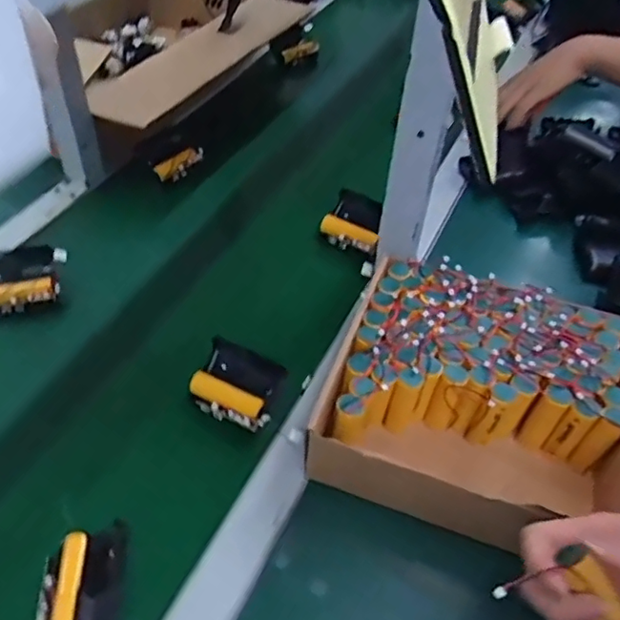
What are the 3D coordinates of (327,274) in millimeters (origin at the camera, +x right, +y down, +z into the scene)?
(20, -43, 722)

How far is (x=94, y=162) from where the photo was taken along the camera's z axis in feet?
2.539

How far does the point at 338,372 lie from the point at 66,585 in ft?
0.867

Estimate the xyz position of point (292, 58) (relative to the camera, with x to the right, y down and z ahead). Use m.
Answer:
(-0.035, -0.458, 1.094)

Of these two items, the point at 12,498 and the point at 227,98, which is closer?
the point at 12,498

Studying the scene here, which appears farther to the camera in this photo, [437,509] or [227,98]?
[227,98]

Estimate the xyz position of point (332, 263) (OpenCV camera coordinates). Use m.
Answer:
(0.026, -0.055, 0.717)

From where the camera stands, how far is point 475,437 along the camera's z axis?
0.525 meters

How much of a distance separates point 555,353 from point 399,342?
13.1 centimetres

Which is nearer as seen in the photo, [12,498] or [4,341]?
[12,498]

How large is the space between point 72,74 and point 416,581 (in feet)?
2.176

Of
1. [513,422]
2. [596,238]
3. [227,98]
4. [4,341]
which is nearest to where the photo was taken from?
[513,422]

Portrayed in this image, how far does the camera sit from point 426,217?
0.587 meters

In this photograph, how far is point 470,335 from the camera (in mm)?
526

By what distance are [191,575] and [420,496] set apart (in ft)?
0.661

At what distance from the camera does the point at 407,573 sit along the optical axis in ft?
1.476

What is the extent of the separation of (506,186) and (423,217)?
252 millimetres

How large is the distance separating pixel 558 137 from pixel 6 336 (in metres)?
0.745

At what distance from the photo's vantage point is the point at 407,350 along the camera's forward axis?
0.503 metres

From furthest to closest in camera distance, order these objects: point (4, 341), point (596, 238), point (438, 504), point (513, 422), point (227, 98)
point (227, 98), point (596, 238), point (4, 341), point (513, 422), point (438, 504)

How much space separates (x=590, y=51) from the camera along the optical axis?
775 millimetres

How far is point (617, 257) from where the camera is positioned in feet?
2.271

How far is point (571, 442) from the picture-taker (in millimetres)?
498
